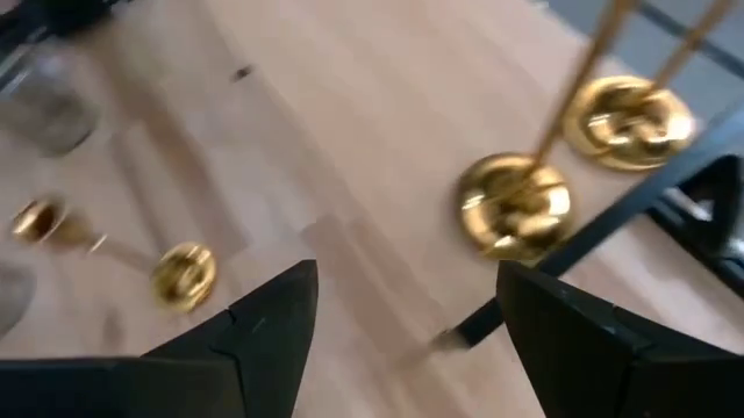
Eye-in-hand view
What's the lateral misalignment of the gold candlestick located at (50, 225) relative to the jaws?
Answer: left by 8.8 in
How far does the hand need to go straight ahead to be even with the gold candlestick located at (50, 225)?
Answer: roughly 4.9 in
